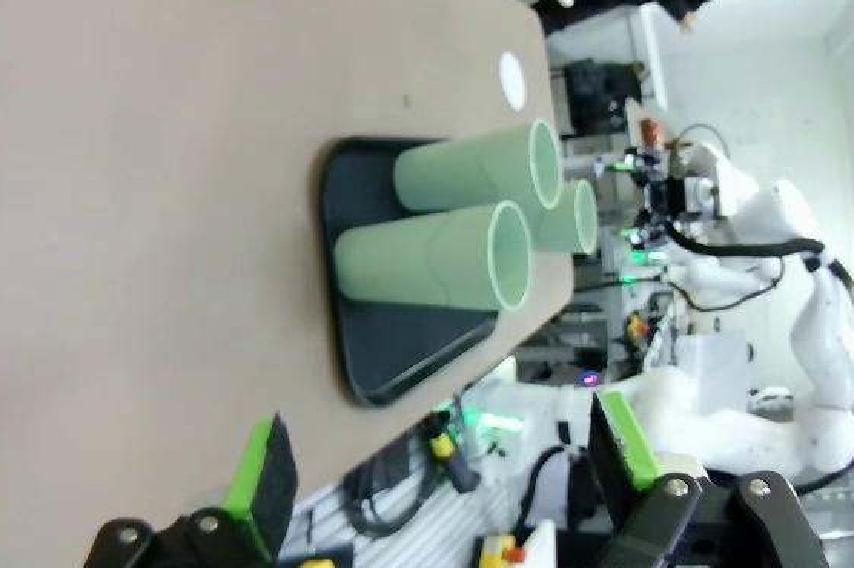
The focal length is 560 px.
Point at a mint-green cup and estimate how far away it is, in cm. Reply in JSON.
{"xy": [461, 258], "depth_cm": 41.3}
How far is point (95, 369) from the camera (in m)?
0.312
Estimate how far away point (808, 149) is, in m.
3.852
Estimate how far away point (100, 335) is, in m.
0.319
